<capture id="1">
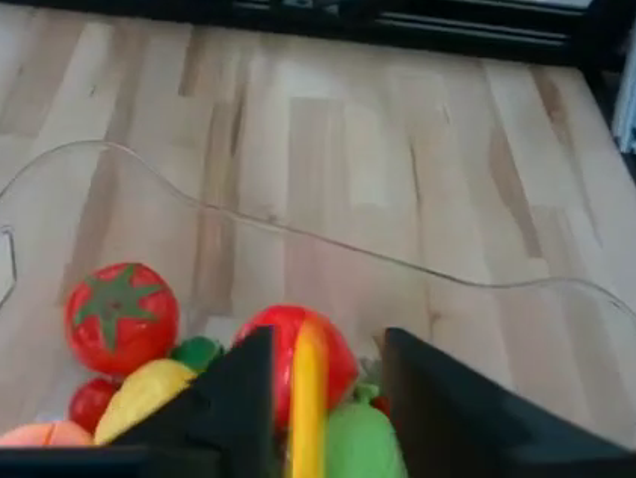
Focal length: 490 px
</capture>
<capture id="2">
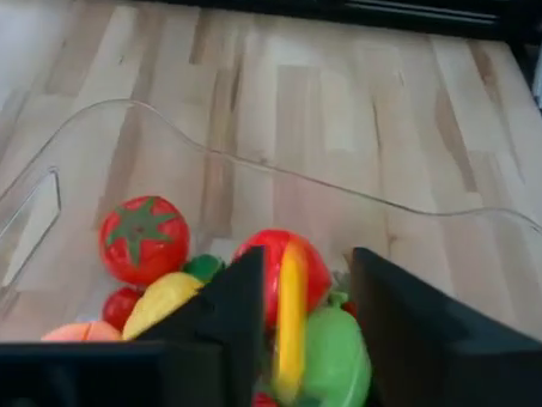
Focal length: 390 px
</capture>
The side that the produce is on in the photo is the left.
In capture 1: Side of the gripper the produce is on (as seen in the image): left
